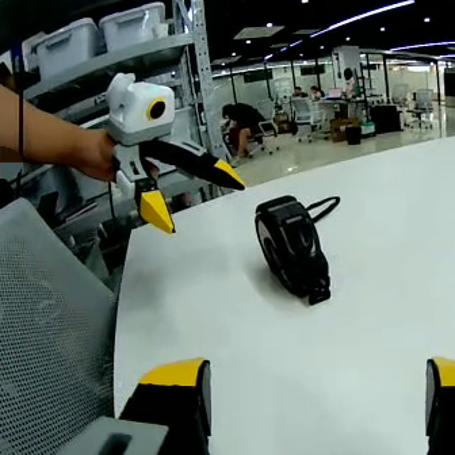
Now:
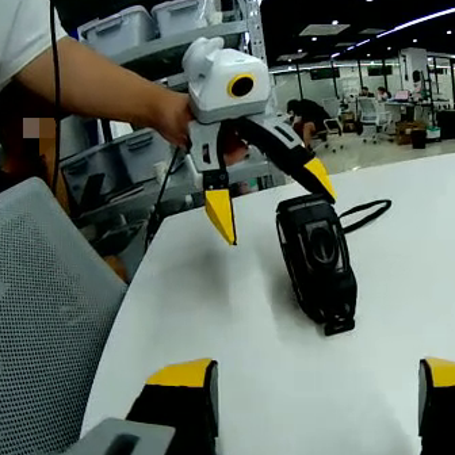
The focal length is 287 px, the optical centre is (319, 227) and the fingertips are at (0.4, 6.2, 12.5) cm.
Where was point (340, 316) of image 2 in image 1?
[319, 288]
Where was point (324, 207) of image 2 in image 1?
[297, 206]
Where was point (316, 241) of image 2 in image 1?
[296, 232]
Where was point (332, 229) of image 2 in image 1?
[306, 222]
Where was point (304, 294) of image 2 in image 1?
[288, 275]
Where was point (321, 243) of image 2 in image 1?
[300, 232]
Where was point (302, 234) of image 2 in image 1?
[284, 228]
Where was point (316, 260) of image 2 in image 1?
[297, 247]
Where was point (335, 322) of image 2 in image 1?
[315, 294]
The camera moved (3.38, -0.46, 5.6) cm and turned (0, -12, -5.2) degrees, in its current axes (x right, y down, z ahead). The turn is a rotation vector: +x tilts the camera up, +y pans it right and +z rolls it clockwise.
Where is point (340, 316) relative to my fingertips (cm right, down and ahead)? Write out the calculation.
Same point in image 1: (319, 288)
Lens distortion: small
With the camera's turn undone = (319, 288) rotated by (0, 12, 5.2) degrees = (374, 292)
Disparity in x = 374 − 340 = 34 px
Pixels from centre = 374 − 319 = 55 px
Depth = (focal length × move right − pixels from centre × move ahead) / disparity = (287 × 3.38 − 55 × 5.6) / 34 = (970.06 − 308) / 34 = 662.06 / 34 = 19.5 cm
Right of the camera ≈ 1.4 cm
Down from the camera ≈ 6.3 cm
From the fingertips = (right, down, depth) − fingertips = (1.4, 6.3, 19.5) − (0.4, 6.2, 12.5) = (1.0, 0.1, 7.0) cm
Between the fingers? no
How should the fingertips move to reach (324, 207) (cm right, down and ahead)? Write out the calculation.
Same point in image 1: (297, 206)
Lens distortion: small
With the camera's turn undone = (297, 206) rotated by (0, 12, 5.2) degrees = (359, 207)
Disparity in x = 359 − 324 = 35 px
Pixels from centre = 359 − 319 = 40 px
Depth = (focal length × move right − pixels from centre × move ahead) / disparity = (287 × 3.38 − 40 × 5.6) / 35 = (970.06 − 224) / 35 = 746.06 / 35 = 21.3 cm
Right of the camera = (x − centre x) × depth / focal length = (324 − 319) × 21.3 / 287 = 0.4 cm
Down from the camera = (y − centre y) × depth / focal length = (207 − 227) × 21.3 / 287 = -1.5 cm
From the fingertips = (right, down, depth) − fingertips = (0.4, -1.5, 21.3) − (0.4, 6.2, 12.5) = (0.0, -7.7, 8.8) cm
Between the fingers? no
